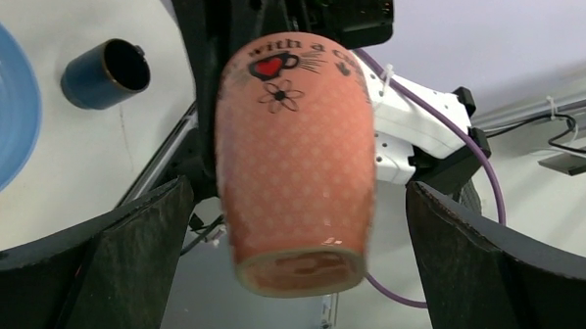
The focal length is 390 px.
Question: After a horizontal mirror of the image, is the dark mug @ <108, 74> found to the right or left of the pinkish-orange mug @ <295, 128>?
Answer: Right.

Question: In a re-render with exponential distance fog, which would show weaker contrast, the dark mug @ <108, 74> or the pinkish-orange mug @ <295, 128>?
Answer: The dark mug.

Question: If someone who confuses left with right were asked to point at the object on the left here, which would they point at, the pinkish-orange mug @ <295, 128> or the dark mug @ <108, 74>?
Answer: The pinkish-orange mug.

